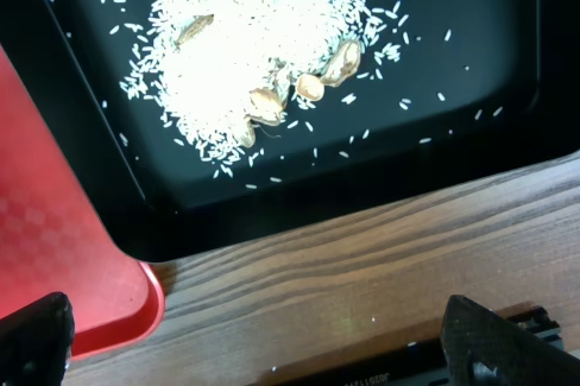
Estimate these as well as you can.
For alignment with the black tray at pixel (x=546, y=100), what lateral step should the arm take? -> 6.4in right.
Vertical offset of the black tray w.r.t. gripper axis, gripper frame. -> 0.7in up.
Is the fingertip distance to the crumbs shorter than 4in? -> No.
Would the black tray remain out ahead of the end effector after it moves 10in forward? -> No.
